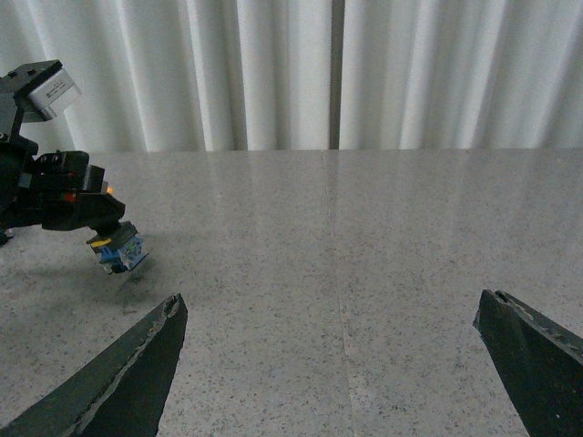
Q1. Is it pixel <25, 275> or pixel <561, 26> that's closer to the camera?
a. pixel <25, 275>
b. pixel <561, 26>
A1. a.

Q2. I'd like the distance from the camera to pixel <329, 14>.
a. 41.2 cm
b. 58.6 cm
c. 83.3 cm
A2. b.

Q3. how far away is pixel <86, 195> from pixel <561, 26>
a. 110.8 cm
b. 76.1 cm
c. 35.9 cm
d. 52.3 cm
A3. b.

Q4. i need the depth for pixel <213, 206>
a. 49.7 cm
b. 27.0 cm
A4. a.

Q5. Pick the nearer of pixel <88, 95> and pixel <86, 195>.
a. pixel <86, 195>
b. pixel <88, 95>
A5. a.

